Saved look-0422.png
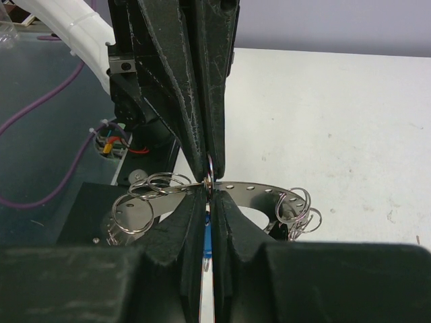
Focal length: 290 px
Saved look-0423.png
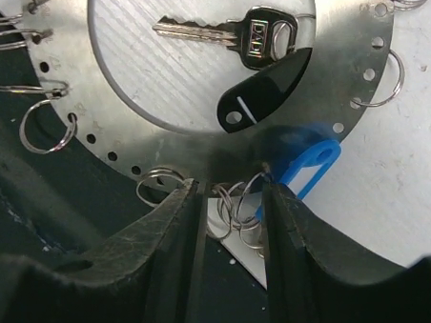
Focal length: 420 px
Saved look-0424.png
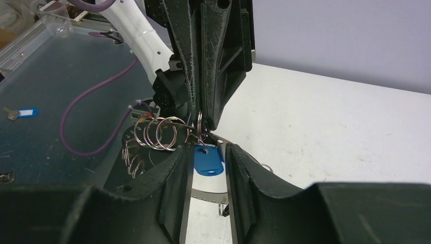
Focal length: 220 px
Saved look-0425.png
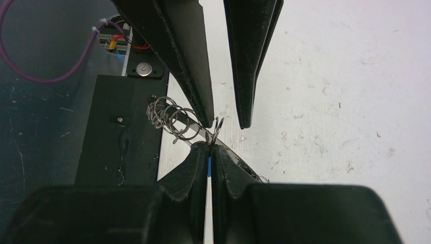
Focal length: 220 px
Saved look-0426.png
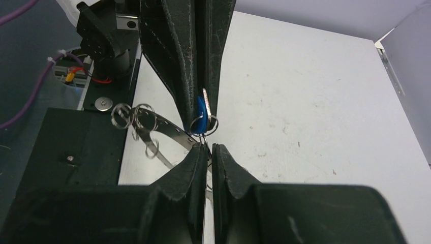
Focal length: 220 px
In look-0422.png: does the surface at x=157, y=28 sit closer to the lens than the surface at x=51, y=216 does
yes
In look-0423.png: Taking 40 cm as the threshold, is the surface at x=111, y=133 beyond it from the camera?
no
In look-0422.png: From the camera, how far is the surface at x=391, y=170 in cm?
Depth: 44.0 cm.
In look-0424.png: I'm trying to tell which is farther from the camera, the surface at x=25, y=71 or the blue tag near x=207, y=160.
The surface at x=25, y=71 lies farther out.
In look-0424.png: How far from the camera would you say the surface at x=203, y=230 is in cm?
Approximately 40.0 cm.
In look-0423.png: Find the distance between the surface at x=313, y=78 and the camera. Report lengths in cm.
About 15.2 cm from the camera.
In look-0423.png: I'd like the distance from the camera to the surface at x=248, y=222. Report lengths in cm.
About 18.3 cm.
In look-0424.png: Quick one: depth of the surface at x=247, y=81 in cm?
64.6 cm from the camera.
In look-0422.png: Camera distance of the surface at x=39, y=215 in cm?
About 42.3 cm.
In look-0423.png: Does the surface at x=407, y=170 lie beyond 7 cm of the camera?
yes
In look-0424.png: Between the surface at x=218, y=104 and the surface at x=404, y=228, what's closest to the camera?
The surface at x=404, y=228 is closer to the camera.
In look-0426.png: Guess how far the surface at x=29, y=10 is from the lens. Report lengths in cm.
The depth is 45.2 cm.
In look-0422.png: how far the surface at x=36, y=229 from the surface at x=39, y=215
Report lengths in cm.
2.2 cm or so.
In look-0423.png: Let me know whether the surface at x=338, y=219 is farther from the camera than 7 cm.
yes
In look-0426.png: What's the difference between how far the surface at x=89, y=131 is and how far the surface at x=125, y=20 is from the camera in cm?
22.0 cm farther.
